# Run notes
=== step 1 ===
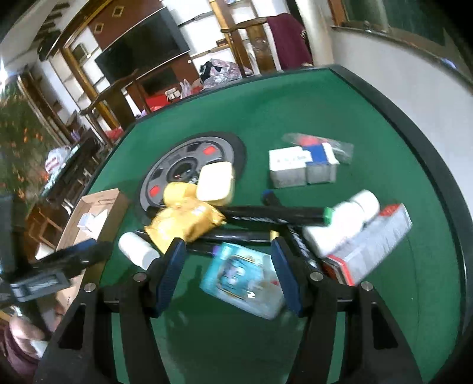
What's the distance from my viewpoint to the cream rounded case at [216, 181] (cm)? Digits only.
24.0
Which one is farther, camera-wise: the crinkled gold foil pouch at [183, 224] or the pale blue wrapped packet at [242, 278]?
crinkled gold foil pouch
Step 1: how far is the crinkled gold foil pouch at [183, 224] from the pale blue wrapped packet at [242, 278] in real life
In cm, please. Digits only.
7.8
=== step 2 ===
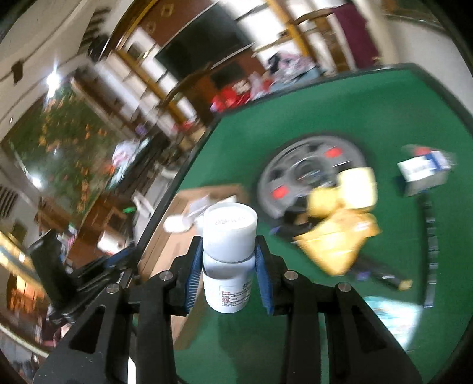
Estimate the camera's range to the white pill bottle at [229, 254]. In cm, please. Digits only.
10.0
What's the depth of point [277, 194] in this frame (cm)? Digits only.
30.8
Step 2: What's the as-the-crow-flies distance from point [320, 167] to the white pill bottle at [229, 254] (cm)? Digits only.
25.6
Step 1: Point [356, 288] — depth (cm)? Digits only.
6.3
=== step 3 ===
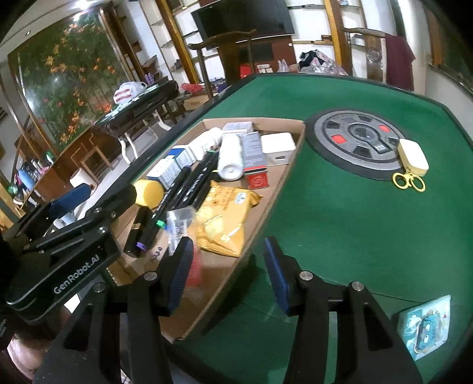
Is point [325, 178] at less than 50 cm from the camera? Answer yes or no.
yes
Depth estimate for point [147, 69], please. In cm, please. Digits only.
244.5
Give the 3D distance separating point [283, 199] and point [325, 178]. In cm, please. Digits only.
6.6
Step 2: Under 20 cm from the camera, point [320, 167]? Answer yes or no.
no
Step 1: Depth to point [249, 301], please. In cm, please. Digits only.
13.6
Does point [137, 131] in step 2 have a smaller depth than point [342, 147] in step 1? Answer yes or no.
no
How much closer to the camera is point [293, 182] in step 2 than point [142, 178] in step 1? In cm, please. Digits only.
6.2
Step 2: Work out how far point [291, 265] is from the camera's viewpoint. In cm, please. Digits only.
21.8
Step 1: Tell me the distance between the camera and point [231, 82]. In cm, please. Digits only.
54.8
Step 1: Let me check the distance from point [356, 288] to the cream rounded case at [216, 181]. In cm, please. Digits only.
20.3
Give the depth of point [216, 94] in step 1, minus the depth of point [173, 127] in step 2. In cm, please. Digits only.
-214.6
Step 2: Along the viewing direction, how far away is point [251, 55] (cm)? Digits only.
164.6
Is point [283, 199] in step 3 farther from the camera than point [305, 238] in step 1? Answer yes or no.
yes
